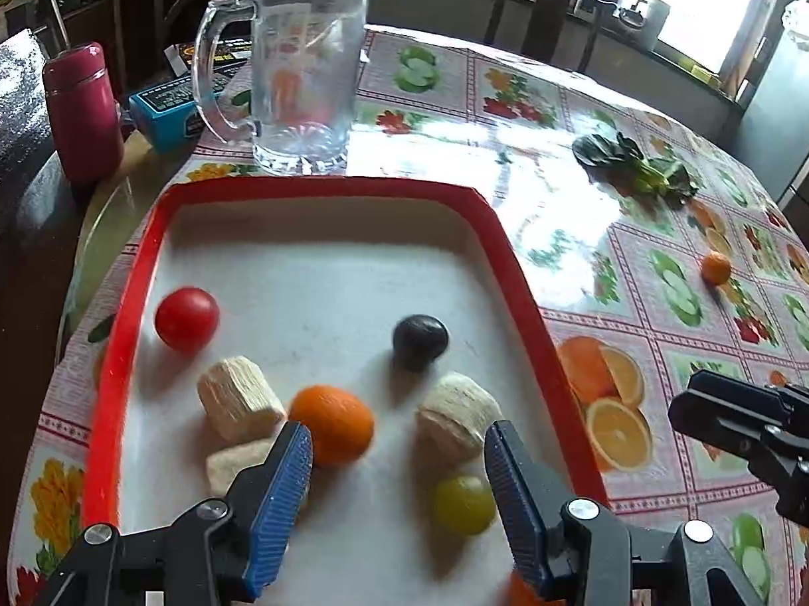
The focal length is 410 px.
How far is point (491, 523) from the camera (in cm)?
15.2
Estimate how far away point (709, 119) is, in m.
1.291
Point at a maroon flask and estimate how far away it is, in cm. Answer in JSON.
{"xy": [84, 112], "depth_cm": 25.1}
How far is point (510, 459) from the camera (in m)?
0.098
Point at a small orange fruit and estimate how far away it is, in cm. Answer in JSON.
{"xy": [527, 605], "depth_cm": 12.6}
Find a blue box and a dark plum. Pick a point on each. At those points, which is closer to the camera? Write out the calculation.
Blue box: at (169, 112), depth ≈ 27.4 cm
Dark plum: at (419, 341), depth ≈ 19.4 cm
Compare the depths: 19.4 < 27.4
Closer: dark plum
